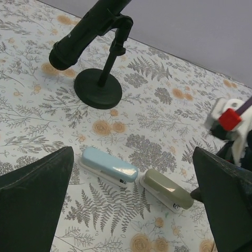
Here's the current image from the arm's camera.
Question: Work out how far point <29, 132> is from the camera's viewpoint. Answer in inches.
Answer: approx. 15.0 inches

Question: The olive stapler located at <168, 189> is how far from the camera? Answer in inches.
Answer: approx. 14.9 inches

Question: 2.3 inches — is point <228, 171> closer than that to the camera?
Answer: no

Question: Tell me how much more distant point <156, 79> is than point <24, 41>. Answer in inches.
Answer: approx. 4.9 inches

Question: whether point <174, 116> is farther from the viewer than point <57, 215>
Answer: yes

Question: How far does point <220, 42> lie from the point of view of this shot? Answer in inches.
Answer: approx. 27.9 inches

